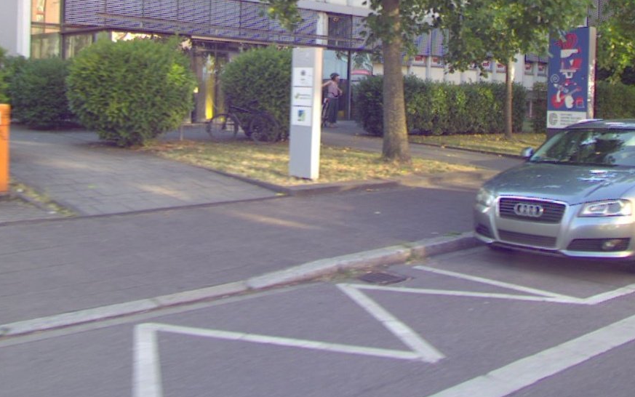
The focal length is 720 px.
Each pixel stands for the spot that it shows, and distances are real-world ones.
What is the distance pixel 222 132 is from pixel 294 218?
10.0m

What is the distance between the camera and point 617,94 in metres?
24.3

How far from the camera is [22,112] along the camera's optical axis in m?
17.5

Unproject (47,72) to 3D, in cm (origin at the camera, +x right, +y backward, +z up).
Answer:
(-664, -1713, 296)

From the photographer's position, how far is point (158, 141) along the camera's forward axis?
1553 centimetres

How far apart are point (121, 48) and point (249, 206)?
18.7ft

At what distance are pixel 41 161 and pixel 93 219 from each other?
3873 millimetres

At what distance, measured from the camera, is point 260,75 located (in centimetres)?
1644

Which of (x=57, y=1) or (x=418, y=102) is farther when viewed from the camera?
(x=57, y=1)

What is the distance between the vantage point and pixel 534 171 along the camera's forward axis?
7.50m

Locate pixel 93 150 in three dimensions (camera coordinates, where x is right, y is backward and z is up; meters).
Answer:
(-4.20, -13.26, 0.85)

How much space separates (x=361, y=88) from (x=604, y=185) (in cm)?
1378

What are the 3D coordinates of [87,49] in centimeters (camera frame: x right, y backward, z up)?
(-449, -1362, 277)

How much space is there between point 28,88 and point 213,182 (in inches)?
340

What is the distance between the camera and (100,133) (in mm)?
13841

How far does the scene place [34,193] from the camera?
911 centimetres

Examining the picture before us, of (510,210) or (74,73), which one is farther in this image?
(74,73)

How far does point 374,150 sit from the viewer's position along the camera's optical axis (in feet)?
51.3

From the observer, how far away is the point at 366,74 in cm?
2042

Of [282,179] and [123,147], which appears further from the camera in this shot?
[123,147]

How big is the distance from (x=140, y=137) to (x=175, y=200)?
5.10 m

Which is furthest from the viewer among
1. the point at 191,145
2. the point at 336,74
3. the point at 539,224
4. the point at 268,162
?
the point at 336,74

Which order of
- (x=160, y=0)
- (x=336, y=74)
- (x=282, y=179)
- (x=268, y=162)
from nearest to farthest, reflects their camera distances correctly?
1. (x=282, y=179)
2. (x=268, y=162)
3. (x=160, y=0)
4. (x=336, y=74)
